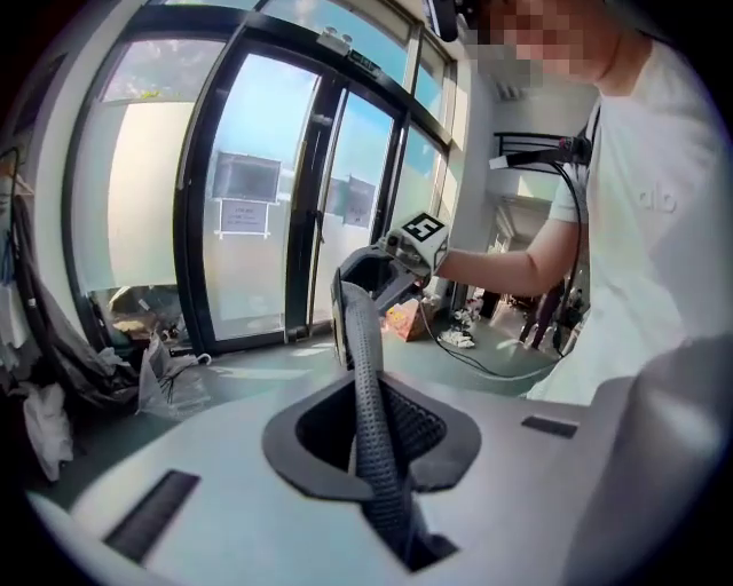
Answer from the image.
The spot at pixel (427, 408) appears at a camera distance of 66 millimeters.
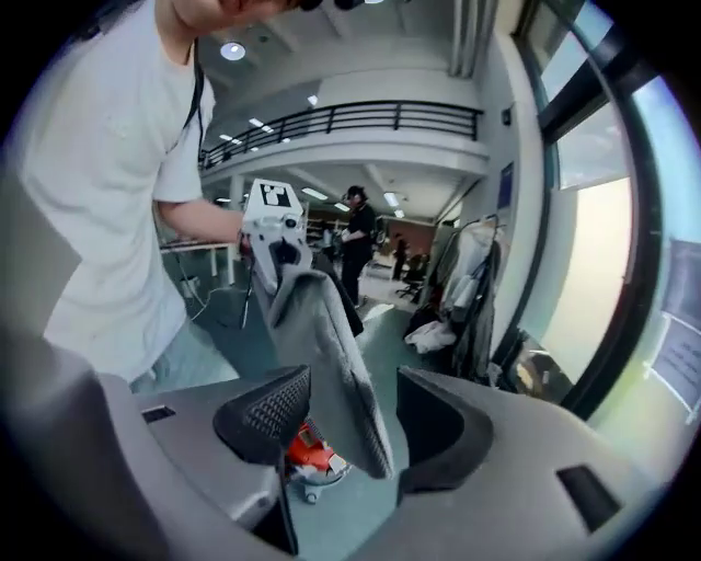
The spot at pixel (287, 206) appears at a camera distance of 247 millimeters.
